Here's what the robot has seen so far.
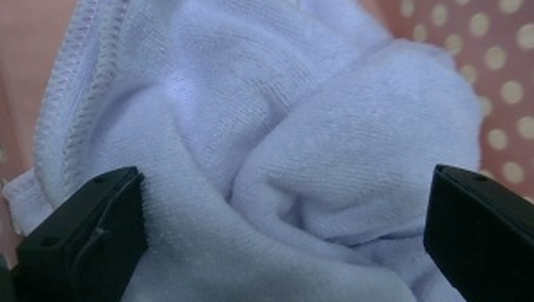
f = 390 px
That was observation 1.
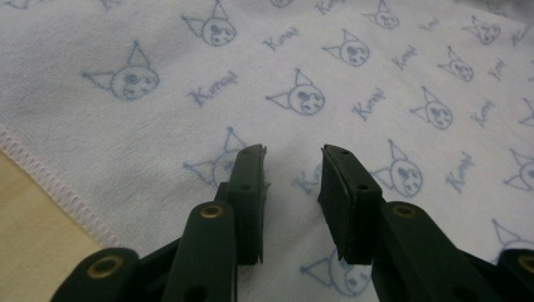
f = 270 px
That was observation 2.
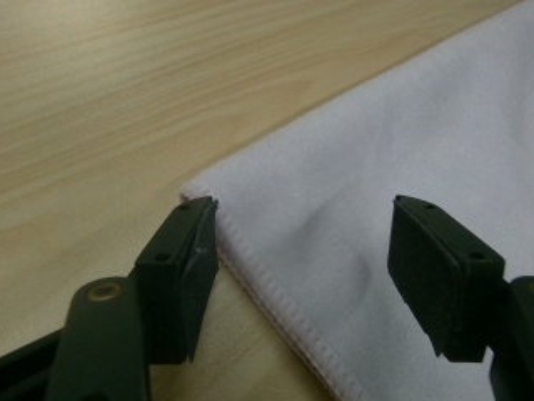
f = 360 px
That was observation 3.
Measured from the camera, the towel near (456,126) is 16.5 centimeters away.
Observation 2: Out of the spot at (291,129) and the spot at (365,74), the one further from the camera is the spot at (365,74).
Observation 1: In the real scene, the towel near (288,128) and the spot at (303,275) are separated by 5.3 centimeters, point to point.
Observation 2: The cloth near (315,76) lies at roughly 17.3 centimeters from the camera.
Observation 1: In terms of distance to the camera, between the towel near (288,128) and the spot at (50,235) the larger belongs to the towel near (288,128).
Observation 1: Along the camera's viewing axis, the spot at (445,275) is 9.5 centimeters out.
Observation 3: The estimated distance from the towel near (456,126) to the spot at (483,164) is 2.1 centimeters.
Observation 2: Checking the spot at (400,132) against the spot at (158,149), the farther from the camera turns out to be the spot at (400,132).
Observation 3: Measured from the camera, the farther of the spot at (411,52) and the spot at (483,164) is the spot at (411,52).
